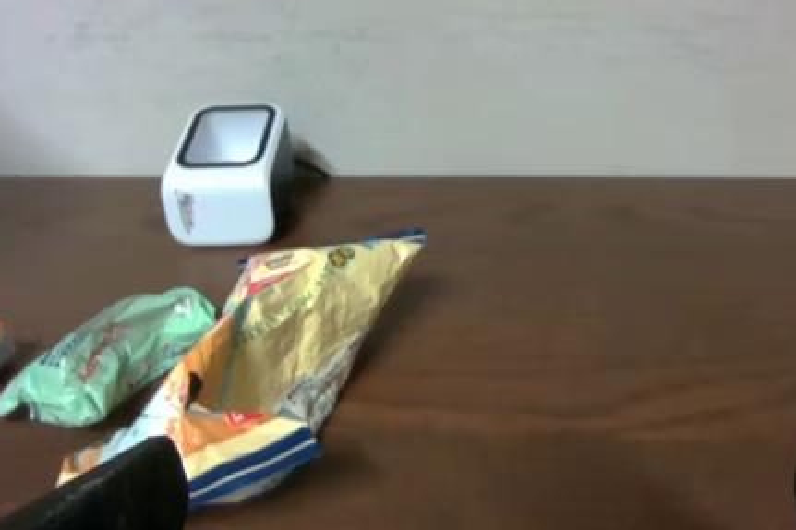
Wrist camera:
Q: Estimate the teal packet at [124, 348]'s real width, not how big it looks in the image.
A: Around 0.047 metres across.
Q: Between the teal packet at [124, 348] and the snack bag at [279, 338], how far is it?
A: Looks like 0.090 metres.
